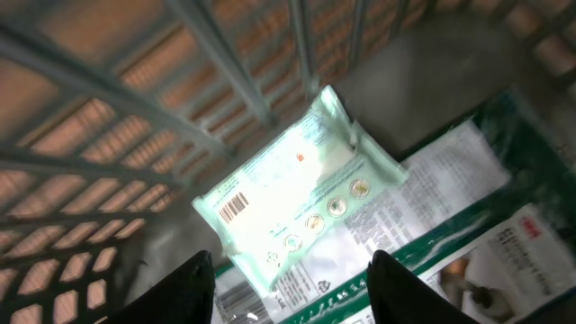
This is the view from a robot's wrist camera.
Can you confirm the jaws are lined up with the pale green wipes pack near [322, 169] to within 0.04 meters? Yes or no? yes
How far forward, along the gripper's axis, is the pale green wipes pack from the tips of the jaws? 0.104 meters
